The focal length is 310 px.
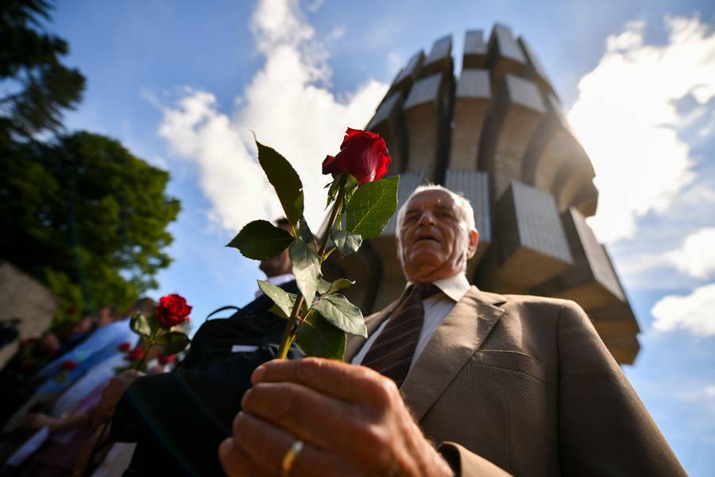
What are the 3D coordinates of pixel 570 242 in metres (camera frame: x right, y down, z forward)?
(5.86, 0.12, 8.67)

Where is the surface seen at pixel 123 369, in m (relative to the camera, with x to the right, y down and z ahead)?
(-1.54, 0.86, 2.07)

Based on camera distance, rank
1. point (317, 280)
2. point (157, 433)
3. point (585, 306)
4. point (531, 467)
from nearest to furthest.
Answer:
point (317, 280) < point (531, 467) < point (157, 433) < point (585, 306)

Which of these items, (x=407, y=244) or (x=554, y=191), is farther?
(x=554, y=191)

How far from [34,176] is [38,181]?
0.28m

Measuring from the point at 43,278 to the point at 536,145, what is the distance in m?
21.3

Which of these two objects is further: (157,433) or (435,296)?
(435,296)

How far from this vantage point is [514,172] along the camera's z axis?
10.5 metres

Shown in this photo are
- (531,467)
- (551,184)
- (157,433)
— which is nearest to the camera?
(531,467)

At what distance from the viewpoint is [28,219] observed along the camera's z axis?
14391mm

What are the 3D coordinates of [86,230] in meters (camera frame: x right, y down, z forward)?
(-13.16, -0.41, 15.30)

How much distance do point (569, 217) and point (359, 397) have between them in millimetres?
10790

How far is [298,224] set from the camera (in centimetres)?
60

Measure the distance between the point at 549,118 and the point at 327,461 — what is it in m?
13.7

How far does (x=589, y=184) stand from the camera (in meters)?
11.7

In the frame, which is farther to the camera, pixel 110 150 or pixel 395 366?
pixel 110 150

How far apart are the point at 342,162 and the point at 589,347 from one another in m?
1.12

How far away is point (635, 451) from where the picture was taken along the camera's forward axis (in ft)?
2.62

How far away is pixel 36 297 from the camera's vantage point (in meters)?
11.6

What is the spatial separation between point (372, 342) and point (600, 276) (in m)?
8.93

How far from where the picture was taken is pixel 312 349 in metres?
0.55

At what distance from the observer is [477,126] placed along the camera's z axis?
11.1 m

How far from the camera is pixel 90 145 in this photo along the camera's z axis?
18.5 m
